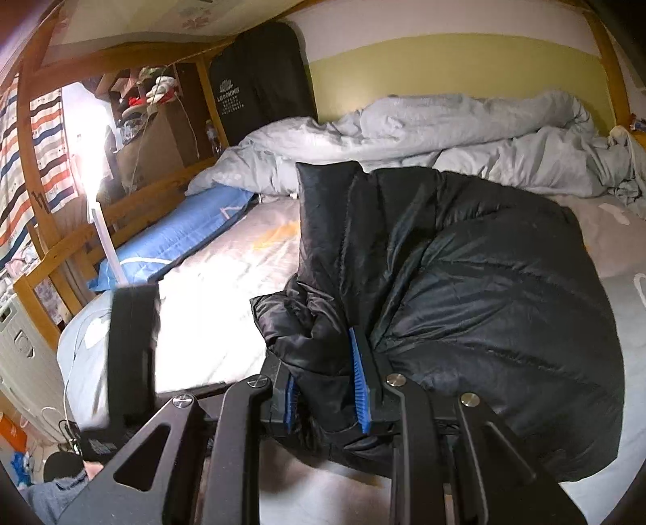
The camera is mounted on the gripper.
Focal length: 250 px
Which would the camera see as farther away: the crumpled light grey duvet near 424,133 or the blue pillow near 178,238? The blue pillow, by depth.
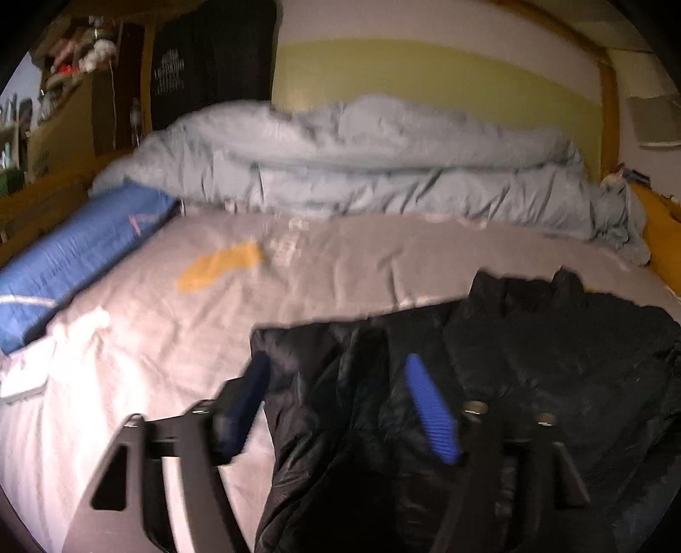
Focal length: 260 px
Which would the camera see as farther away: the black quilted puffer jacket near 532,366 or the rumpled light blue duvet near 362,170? The rumpled light blue duvet, by depth.
